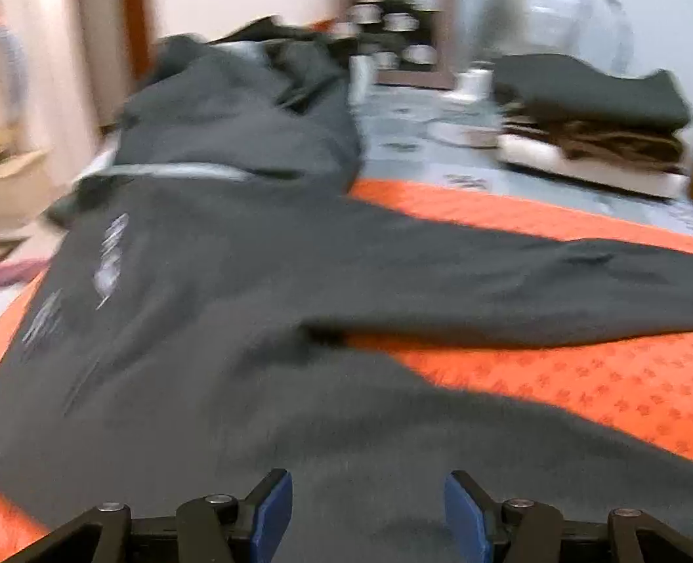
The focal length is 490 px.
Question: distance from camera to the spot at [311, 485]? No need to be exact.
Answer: Approximately 24cm.

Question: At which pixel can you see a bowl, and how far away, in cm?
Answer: No bowl in view.

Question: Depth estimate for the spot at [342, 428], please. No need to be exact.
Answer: Approximately 27cm.

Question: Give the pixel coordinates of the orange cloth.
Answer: [639, 384]

